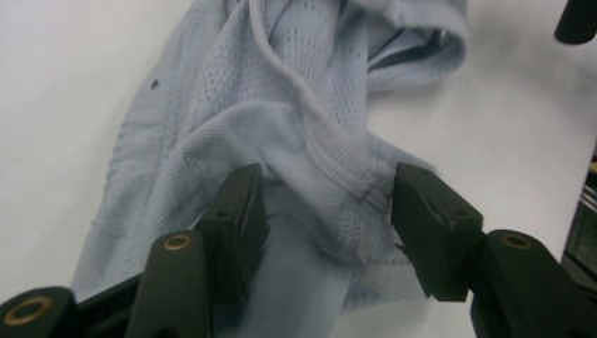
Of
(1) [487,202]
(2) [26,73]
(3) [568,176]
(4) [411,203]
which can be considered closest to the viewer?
(4) [411,203]

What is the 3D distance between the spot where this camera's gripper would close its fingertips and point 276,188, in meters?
0.023

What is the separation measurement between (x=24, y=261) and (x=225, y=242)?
0.391 ft

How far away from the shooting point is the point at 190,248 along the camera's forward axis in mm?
66

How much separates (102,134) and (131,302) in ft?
0.408

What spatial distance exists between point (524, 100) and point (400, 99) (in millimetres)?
116

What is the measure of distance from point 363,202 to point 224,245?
0.055 metres

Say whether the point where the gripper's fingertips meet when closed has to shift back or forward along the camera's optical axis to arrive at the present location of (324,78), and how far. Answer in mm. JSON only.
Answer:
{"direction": "forward", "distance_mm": 38}

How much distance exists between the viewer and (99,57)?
17.4cm

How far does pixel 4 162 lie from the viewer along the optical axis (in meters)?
0.143

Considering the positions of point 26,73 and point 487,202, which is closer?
point 26,73

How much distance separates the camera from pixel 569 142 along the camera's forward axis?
241 millimetres

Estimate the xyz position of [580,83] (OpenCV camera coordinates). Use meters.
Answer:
(0.253, -0.077, 0.272)

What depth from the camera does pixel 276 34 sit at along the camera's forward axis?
0.142 metres

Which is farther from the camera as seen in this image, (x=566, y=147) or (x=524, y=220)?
(x=566, y=147)

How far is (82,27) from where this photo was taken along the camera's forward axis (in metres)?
0.178

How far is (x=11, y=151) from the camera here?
14.5 cm

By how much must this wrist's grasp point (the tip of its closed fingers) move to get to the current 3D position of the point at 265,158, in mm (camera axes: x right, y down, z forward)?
(-23, -12, 10)

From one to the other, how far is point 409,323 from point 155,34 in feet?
0.730

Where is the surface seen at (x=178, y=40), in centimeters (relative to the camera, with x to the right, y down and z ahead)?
(-6.3, -6.7, 15.8)

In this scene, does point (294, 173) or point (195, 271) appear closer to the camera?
point (195, 271)

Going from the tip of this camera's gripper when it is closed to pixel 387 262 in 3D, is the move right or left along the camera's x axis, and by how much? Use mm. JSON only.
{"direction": "right", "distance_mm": 24}

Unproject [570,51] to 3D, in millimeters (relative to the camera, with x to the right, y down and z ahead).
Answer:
(256, -111, 286)

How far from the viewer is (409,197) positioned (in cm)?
9.0

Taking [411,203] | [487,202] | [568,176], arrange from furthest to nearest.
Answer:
[568,176] > [487,202] > [411,203]

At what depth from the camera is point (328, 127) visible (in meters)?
0.110

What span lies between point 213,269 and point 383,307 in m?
0.120
